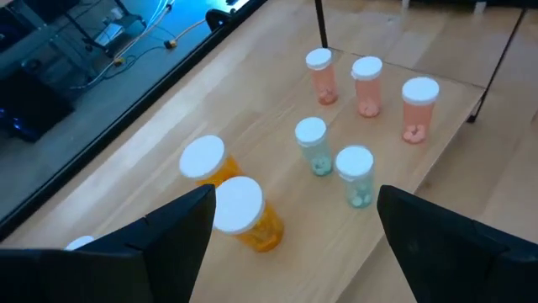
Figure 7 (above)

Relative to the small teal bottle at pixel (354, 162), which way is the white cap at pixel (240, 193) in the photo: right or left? left
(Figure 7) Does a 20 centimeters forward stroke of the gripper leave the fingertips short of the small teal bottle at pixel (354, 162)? no
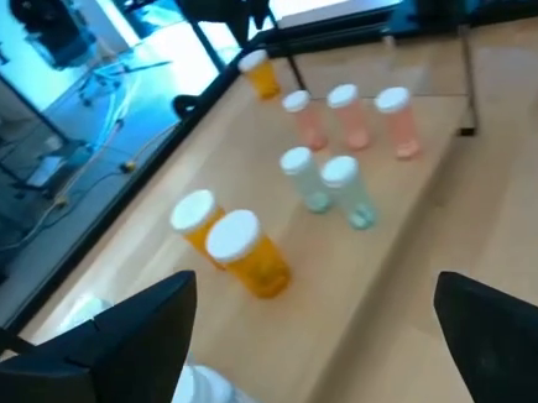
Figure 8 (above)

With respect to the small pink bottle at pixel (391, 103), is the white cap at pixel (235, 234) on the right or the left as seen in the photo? left
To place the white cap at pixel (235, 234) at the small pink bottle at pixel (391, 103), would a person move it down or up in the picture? up
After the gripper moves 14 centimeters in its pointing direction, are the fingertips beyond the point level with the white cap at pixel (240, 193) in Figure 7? yes
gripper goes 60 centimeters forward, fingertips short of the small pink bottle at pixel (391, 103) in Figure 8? no
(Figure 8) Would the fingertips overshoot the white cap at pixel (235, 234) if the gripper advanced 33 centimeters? yes
